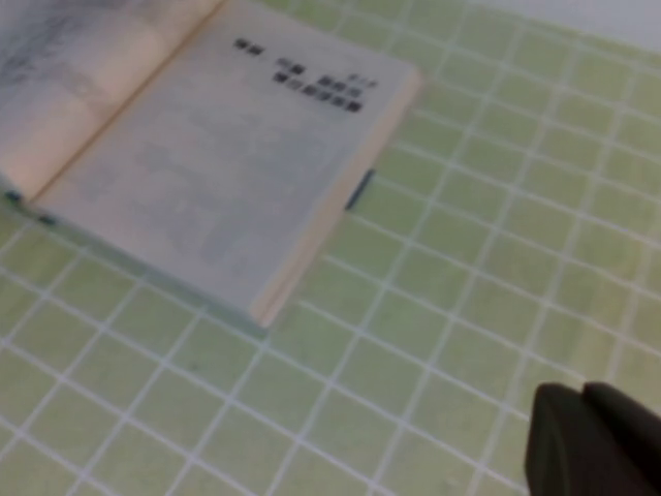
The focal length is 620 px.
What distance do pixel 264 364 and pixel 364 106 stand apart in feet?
0.691

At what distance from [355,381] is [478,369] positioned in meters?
0.074

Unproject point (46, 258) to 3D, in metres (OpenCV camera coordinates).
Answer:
(-0.189, -0.002, 0.423)

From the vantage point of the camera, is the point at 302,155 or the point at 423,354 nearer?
the point at 423,354

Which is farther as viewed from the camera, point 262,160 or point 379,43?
point 379,43

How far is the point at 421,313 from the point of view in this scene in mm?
394

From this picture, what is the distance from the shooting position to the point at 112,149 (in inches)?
17.86

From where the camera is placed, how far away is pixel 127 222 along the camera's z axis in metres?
0.423

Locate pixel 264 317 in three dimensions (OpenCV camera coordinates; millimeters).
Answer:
(-40, 35, 388)

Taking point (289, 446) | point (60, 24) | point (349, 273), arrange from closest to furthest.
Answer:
point (289, 446)
point (349, 273)
point (60, 24)

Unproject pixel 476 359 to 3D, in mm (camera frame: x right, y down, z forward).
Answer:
(89, 59, 377)

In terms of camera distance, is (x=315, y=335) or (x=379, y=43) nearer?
(x=315, y=335)

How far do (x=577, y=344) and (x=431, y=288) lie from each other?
93 millimetres

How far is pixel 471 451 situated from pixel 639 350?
0.401 feet

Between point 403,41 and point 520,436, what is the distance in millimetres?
329

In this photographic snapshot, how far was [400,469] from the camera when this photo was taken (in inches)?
13.58

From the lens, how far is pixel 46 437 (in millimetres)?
363

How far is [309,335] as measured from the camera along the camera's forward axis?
1.273 ft

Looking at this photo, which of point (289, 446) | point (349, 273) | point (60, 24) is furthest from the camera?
point (60, 24)

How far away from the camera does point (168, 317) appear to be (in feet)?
1.306

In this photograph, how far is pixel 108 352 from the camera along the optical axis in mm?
387

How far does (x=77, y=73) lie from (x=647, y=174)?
0.402 m

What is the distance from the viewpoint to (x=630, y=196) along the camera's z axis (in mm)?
439
